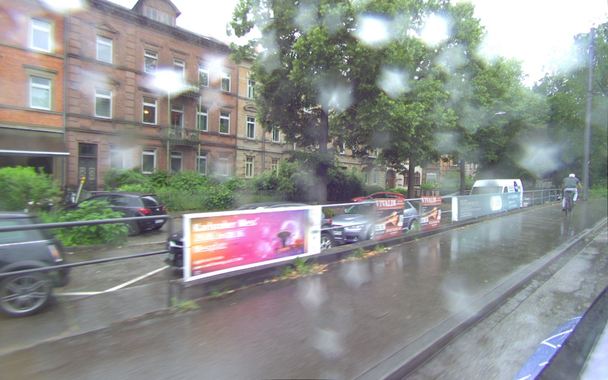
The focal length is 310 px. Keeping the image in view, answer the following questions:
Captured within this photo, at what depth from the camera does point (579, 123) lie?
3279 centimetres

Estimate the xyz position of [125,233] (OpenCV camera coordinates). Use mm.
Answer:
(-5614, 1456, 10103)

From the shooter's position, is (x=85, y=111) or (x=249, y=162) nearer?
(x=85, y=111)

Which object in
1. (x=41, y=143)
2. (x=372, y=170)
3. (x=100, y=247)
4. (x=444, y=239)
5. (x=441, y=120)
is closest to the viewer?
(x=444, y=239)

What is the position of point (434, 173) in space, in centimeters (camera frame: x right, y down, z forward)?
(2315, -211, 5407)

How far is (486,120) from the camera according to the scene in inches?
1141

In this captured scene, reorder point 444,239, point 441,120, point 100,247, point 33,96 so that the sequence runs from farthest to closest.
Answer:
1. point 33,96
2. point 441,120
3. point 100,247
4. point 444,239

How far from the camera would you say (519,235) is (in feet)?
26.1

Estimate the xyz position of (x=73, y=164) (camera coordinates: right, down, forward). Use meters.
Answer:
(-14.66, -1.38, 20.39)

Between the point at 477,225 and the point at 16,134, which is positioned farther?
the point at 16,134

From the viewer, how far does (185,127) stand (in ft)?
83.3

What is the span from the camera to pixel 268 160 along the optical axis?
102ft

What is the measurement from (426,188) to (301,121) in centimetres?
3217

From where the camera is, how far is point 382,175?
1779 inches

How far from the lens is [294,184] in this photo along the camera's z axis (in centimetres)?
2382

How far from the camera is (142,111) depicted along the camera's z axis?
920 inches

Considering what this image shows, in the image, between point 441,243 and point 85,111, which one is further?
point 85,111

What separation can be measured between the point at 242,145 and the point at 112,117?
10.6 m

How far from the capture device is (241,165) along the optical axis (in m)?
29.1

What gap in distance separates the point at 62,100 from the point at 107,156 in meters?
4.07

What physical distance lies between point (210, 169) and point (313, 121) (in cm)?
1265

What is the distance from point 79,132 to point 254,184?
12220 mm

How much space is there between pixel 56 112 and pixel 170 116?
939cm
